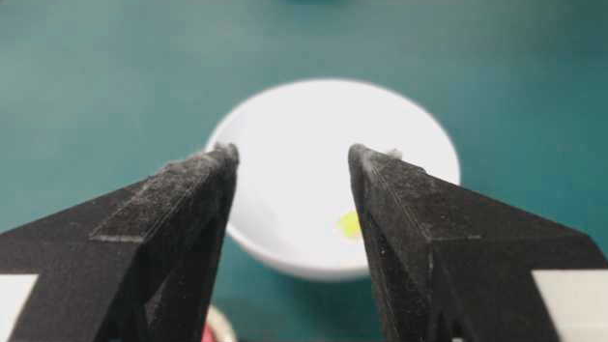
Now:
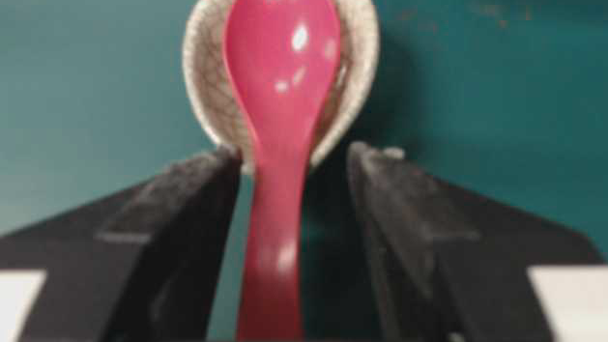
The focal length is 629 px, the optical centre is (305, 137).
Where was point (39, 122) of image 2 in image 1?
out of view
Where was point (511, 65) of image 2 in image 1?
out of view
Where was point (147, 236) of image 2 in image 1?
on the gripper
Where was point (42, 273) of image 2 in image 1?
on the gripper
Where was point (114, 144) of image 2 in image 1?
out of view
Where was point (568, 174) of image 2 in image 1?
out of view
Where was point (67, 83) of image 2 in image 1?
out of view
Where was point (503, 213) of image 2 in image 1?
on the gripper
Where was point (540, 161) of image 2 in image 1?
out of view
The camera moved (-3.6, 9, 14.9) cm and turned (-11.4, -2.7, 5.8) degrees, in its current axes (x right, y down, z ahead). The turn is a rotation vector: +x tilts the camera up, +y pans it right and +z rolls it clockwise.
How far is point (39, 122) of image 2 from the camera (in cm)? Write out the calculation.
Same point in image 1: out of view, so can't triangulate
Estimated depth ≈ 22.7 cm
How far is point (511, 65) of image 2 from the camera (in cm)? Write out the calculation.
Same point in image 1: out of view, so can't triangulate
Estimated depth ≈ 22.2 cm
